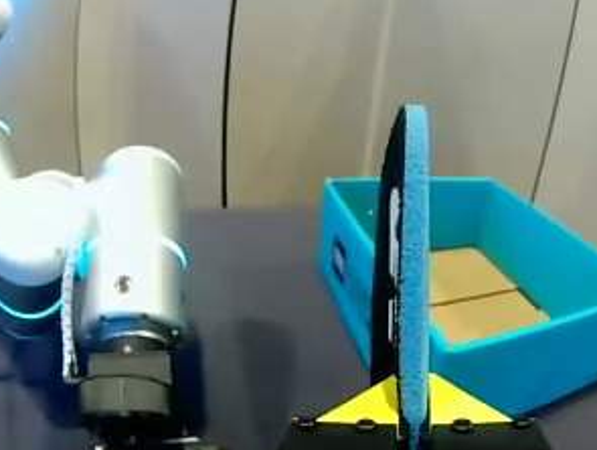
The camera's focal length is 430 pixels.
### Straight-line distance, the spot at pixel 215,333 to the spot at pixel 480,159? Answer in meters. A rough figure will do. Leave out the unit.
1.6

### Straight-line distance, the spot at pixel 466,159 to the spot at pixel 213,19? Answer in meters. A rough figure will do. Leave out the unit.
1.2

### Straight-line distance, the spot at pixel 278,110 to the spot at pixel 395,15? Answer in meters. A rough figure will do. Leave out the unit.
0.6

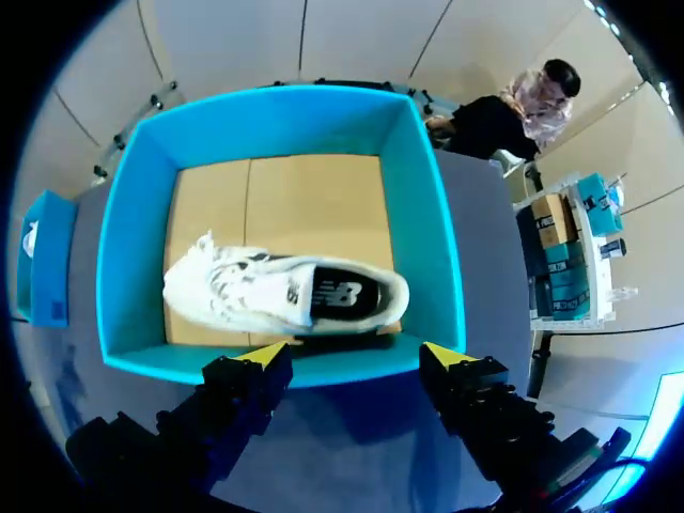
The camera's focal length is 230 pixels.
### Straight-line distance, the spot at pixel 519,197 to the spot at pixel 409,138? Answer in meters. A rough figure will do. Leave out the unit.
1.9

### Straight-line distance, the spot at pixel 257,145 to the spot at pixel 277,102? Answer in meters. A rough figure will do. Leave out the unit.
0.1

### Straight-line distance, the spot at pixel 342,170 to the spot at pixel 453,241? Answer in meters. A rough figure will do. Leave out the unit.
0.2

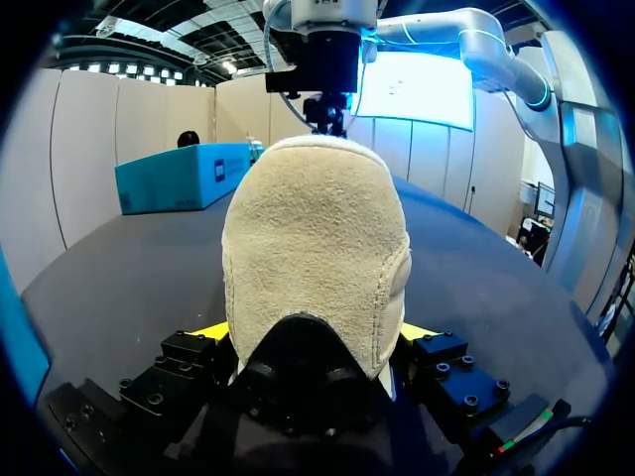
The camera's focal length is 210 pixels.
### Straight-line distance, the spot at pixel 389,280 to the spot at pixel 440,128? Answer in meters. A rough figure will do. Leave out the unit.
2.3

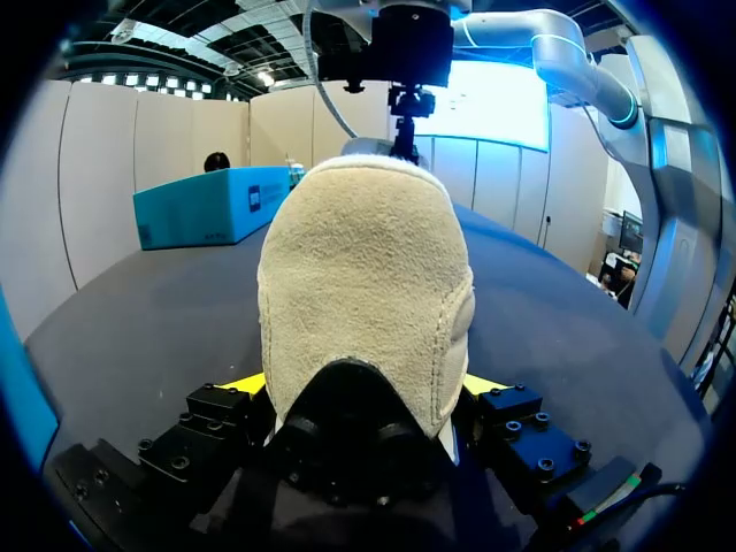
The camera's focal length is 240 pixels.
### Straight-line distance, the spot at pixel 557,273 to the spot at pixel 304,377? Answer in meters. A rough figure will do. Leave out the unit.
0.4

